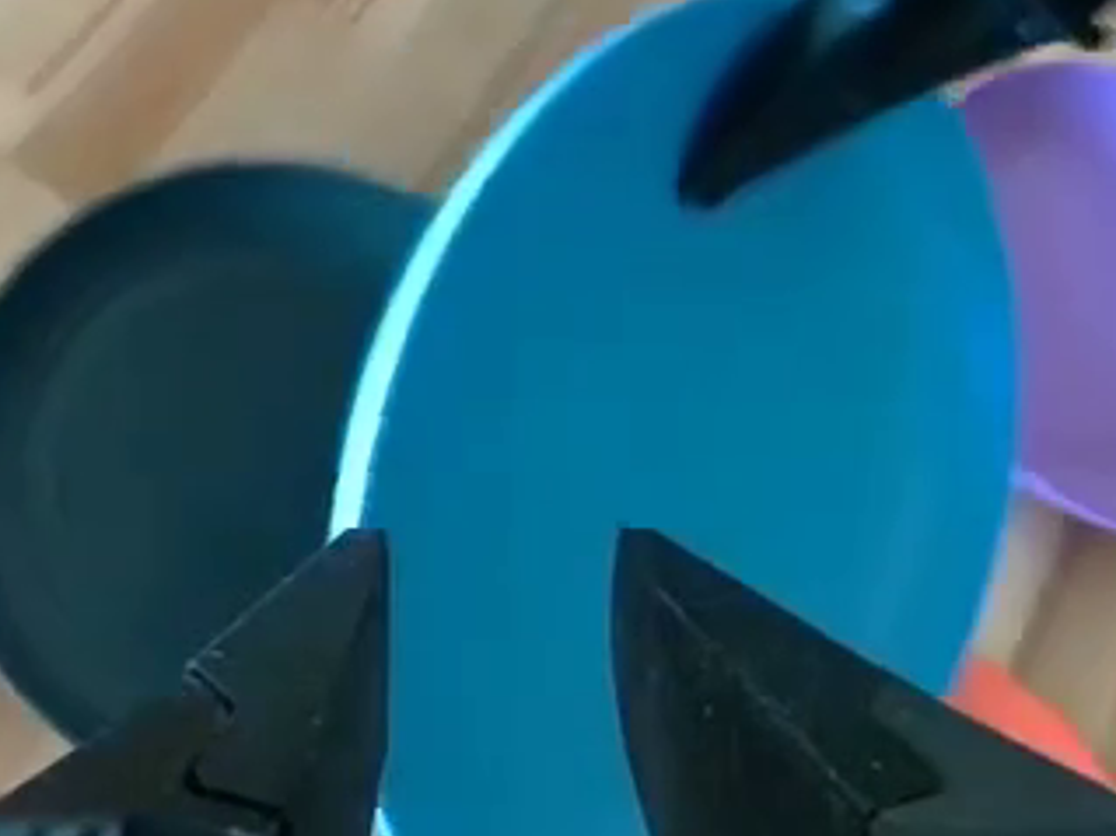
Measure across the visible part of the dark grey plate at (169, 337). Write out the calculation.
Actual size ≈ 17.5 cm
Edges: (53, 723), (231, 166)
Size in the image = √((231 - 53)² + (723 - 166)²) = 585 px
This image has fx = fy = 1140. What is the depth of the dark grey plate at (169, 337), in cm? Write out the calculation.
Distance from the camera = focal length · actual size / size in the image = 1140 · 17.5 / 585 = 34.1 cm
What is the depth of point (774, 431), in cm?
26.2
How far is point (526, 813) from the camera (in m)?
0.21
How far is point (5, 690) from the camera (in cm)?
32.9
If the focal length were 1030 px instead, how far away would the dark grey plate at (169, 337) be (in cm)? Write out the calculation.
Distance from the camera = focal length · actual size / size in the image = 1030 · 17.5 / 585 = 30.8 cm
